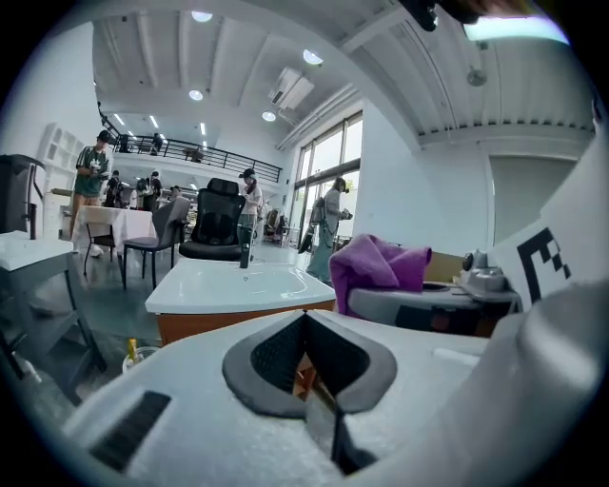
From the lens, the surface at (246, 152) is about 491.4 cm away.
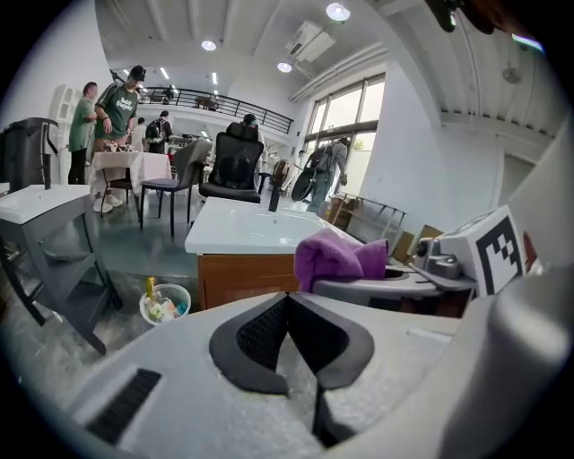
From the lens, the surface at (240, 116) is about 414.7 cm away.
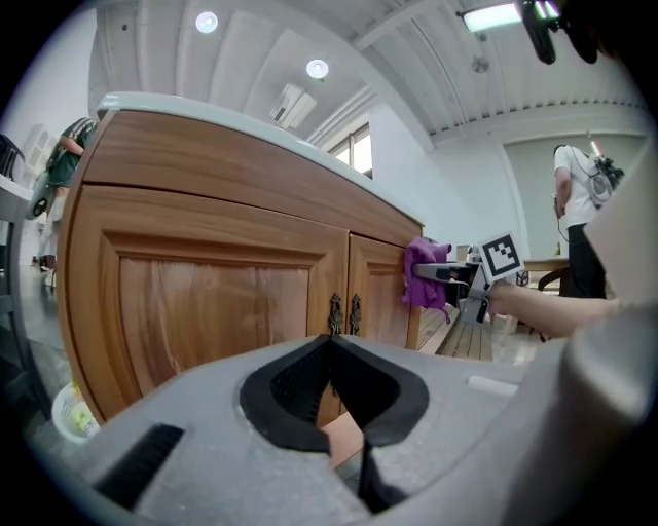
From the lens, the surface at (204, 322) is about 10.2 cm away.
